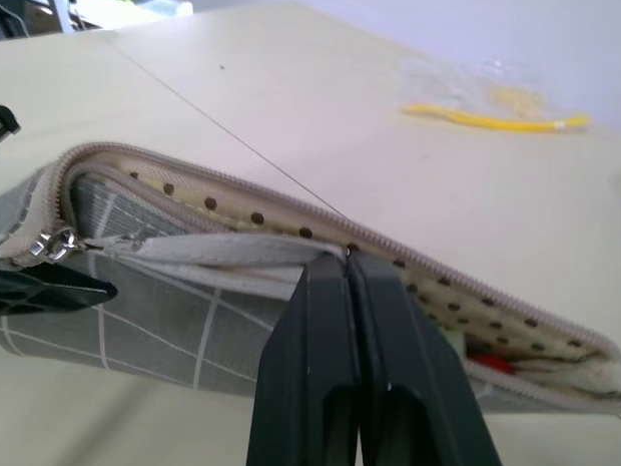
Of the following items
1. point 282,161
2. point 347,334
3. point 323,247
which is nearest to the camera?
point 347,334

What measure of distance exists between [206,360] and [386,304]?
84mm

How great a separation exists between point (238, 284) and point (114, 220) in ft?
0.13

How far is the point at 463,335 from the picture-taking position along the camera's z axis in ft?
0.36

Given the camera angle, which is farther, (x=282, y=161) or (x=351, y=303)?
(x=282, y=161)

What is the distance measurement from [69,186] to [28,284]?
0.102 ft

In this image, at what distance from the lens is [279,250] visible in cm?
10.0

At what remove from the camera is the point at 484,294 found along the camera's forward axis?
0.345 feet

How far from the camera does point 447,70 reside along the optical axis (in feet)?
1.76

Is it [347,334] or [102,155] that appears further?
[102,155]

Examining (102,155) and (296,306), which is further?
(102,155)

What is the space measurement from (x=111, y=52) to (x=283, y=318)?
0.58 meters

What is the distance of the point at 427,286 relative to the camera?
104 millimetres

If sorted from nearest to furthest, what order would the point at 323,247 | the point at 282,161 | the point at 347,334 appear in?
the point at 347,334 → the point at 323,247 → the point at 282,161

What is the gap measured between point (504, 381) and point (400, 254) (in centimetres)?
4.4

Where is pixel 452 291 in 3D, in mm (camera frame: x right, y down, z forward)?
(38, 15, 105)

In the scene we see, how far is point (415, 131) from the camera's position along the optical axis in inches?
16.70

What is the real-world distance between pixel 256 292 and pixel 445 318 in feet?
0.17

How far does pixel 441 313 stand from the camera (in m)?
0.11

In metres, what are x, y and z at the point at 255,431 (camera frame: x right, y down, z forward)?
(-0.008, 0.029, 0.057)

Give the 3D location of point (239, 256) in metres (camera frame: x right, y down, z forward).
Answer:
(-0.018, 0.006, 0.101)

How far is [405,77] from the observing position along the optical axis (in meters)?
0.52

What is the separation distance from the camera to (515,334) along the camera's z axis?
0.11 metres
